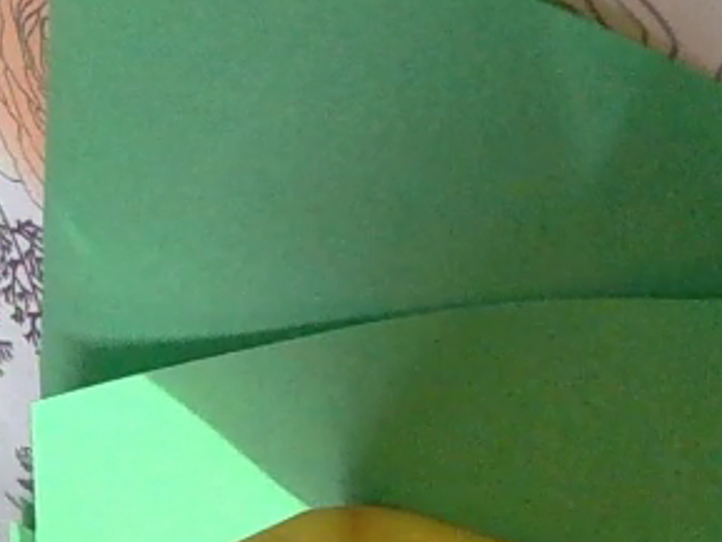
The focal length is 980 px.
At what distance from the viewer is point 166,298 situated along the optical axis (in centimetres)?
9.5

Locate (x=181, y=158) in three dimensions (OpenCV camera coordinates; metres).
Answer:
(-0.016, -0.010, 0.085)

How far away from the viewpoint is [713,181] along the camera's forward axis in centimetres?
5.9

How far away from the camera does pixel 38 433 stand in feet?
0.395

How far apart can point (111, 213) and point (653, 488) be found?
0.180 feet

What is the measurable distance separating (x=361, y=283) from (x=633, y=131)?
0.090ft

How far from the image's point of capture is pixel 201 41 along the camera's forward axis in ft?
0.253

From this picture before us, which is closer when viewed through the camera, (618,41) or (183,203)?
(618,41)

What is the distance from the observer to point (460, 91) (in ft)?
0.216

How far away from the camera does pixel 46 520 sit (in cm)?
13.1

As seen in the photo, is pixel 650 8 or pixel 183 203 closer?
pixel 650 8

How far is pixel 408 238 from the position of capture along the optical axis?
2.95 inches

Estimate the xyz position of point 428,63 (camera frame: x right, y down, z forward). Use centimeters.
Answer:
(0.5, -1.4, 6.6)

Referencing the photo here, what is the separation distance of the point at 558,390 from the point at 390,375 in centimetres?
1.5

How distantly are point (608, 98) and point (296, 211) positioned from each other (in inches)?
1.16

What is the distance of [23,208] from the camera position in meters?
0.106

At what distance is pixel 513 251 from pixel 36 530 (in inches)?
3.58

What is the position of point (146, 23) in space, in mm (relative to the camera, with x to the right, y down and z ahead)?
(-18, -21, 80)

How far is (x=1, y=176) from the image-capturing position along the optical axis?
0.105 metres

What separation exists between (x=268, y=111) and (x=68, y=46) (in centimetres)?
2.2

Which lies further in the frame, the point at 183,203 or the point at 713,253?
the point at 183,203
